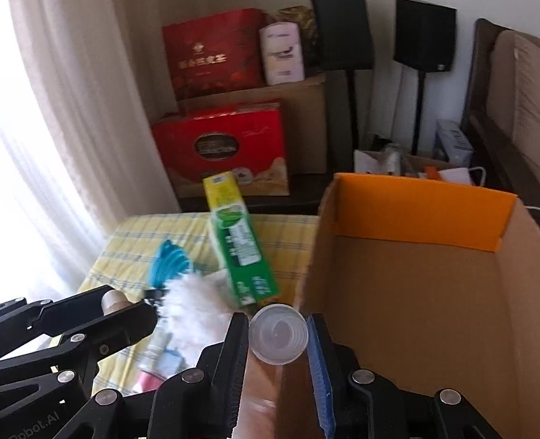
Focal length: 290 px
Q: what depth is the point at (67, 181) at
1. 135mm 2. 279mm 3. 401mm 4. 194mm
A: 3
Q: How far does the point at (400, 227) sit from the point at (197, 264)?
1. 270mm 2. 483mm 3. 1543mm 4. 863mm
A: 1
Q: Estimate how far from the lens the point at (400, 227) is.
1. 341mm 2. 163mm 3. 711mm
A: 1
Q: Does the point at (245, 130) sit beyond the 400mm mark from the camera?
1. Yes 2. No
A: 1
